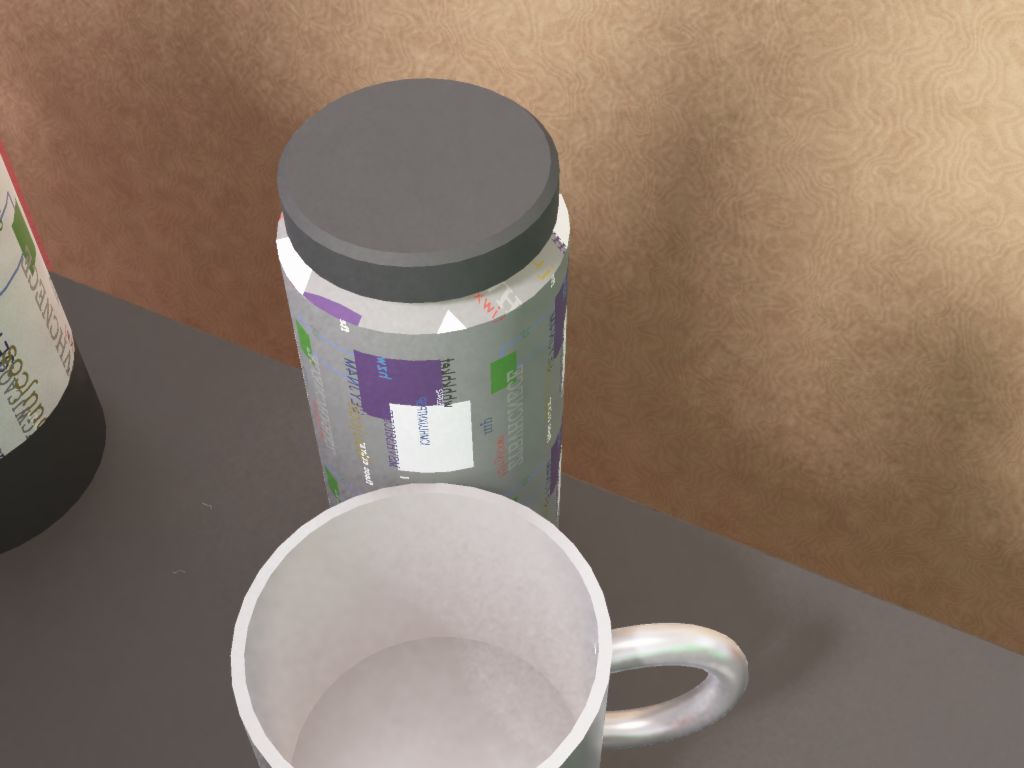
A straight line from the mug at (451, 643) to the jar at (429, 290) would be 139 mm long.
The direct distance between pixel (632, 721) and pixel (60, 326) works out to 204 mm.
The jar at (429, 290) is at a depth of 274 mm.
